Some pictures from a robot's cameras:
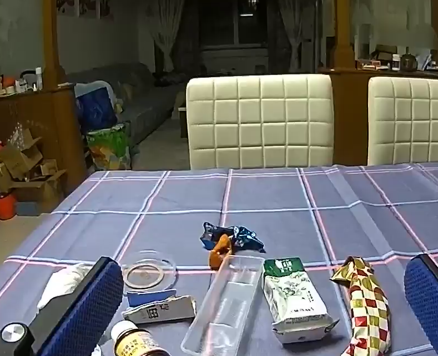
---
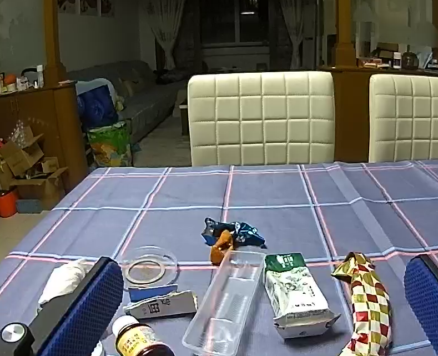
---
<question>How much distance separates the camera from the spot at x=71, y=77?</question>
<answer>3644 millimeters</answer>
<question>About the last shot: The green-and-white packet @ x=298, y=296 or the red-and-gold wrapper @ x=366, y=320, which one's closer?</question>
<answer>the red-and-gold wrapper</answer>
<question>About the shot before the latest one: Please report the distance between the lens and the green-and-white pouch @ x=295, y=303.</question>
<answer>330 millimeters</answer>
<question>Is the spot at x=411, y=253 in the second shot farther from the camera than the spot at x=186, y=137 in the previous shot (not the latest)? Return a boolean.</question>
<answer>false</answer>
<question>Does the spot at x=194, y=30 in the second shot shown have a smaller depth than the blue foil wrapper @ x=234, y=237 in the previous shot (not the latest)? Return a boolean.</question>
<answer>false</answer>
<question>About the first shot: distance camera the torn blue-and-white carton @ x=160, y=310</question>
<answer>357 millimeters</answer>
